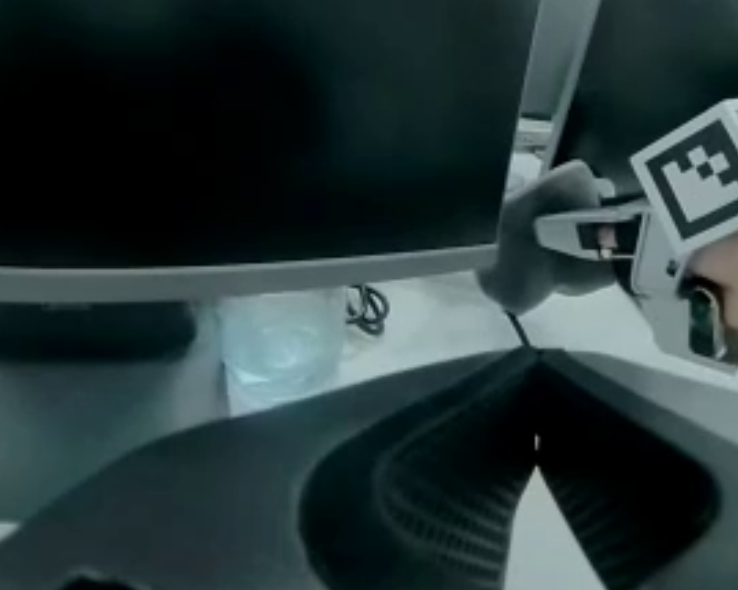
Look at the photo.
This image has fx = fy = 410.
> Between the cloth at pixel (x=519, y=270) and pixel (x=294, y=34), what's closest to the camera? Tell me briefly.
Pixel (x=294, y=34) is closest.
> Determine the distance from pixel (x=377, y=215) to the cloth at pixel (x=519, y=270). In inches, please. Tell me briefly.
6.2 inches
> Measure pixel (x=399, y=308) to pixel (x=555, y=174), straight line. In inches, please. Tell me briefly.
They're about 7.9 inches apart.
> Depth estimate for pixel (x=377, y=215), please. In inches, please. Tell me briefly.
That's 8.8 inches.
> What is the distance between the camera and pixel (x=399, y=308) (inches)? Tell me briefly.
16.5 inches from the camera.
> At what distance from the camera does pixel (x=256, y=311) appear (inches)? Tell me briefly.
11.3 inches or so.
